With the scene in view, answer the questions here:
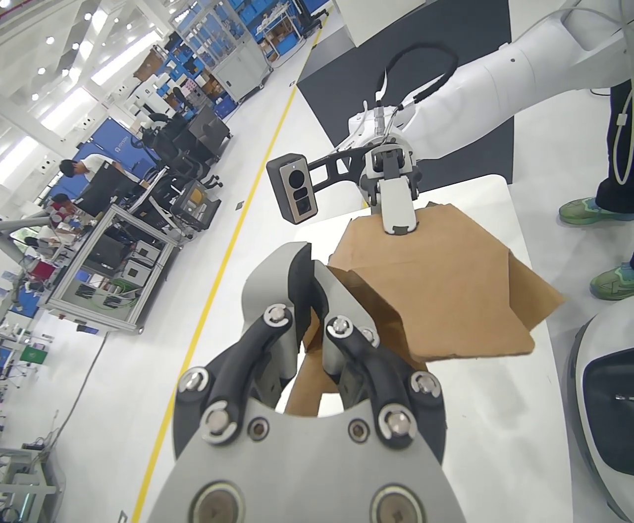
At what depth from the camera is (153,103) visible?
369.1 cm

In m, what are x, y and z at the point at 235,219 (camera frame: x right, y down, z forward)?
(-0.830, -0.502, 2.650)

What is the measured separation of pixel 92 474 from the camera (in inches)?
75.90

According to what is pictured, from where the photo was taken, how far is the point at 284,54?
18.470 feet

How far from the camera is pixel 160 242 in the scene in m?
3.00

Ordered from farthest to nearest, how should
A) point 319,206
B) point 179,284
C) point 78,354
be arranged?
point 78,354
point 179,284
point 319,206

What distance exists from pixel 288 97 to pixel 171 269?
126.92 inches

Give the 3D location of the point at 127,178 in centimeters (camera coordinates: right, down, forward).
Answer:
(-201.4, -95.0, 252.2)

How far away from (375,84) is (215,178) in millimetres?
3225

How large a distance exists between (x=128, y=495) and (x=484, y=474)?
98.25 inches

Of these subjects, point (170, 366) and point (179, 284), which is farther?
point (179, 284)

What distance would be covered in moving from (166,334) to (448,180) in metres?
2.65

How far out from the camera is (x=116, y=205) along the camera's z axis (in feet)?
8.49

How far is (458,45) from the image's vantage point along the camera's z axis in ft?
2.36

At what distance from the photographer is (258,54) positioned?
512.5 cm

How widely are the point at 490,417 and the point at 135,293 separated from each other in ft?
10.76

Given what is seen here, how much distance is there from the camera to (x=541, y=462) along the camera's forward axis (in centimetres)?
28.4

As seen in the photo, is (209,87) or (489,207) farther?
(209,87)

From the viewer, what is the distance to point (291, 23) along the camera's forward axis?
512.1 centimetres

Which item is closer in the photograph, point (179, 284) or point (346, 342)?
point (346, 342)

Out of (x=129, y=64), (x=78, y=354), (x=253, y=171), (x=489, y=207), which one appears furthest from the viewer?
(x=129, y=64)

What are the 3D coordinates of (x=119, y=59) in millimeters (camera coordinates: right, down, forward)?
(-5244, -5648, 5914)

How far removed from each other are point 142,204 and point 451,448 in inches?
136.25
